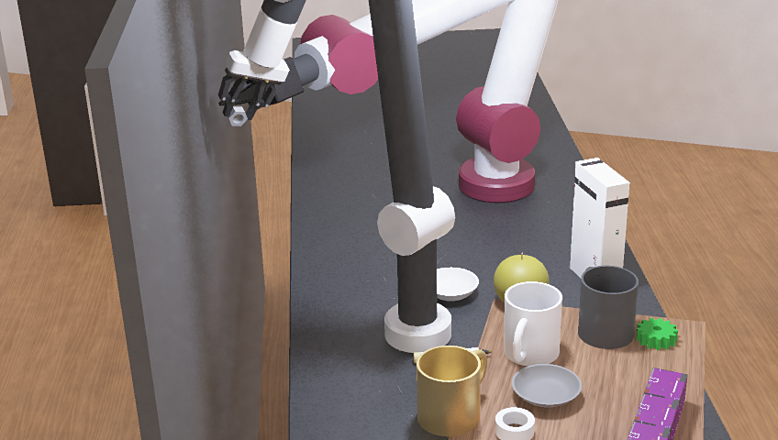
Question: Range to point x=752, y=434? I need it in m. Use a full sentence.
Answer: Point x=752, y=434 appears at a camera distance of 2.56 meters.

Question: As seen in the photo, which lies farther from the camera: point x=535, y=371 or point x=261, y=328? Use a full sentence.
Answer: Of point x=535, y=371 and point x=261, y=328, the one sitting further away is point x=261, y=328.

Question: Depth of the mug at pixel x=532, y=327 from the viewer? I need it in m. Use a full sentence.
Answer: The z-distance from the camera to the mug at pixel x=532, y=327 is 1.55 meters.

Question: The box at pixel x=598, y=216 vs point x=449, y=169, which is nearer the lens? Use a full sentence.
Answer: Looking at the box at pixel x=598, y=216 and point x=449, y=169, what sits nearer the lens is the box at pixel x=598, y=216.

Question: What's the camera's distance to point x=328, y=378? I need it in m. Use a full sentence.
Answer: By my estimate, point x=328, y=378 is 1.57 meters from the camera.

